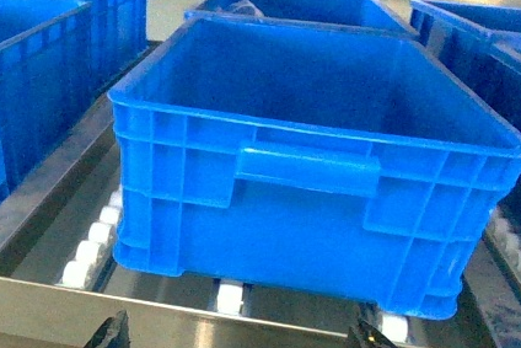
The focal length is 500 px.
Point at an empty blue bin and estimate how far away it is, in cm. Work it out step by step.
Location: (313, 167)
Edge pixels: (115, 129), (507, 192)
Span in pixels = √((507 − 115)² + (192 − 129)²) = 397 px
Actual span ≈ 29.8 cm
Distance from the camera = focal length × actual span / span in pixels = 500 × 29.8 / 397 = 37.5 cm
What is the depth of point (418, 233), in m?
0.392
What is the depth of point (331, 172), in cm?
35.9
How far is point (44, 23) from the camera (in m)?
0.603
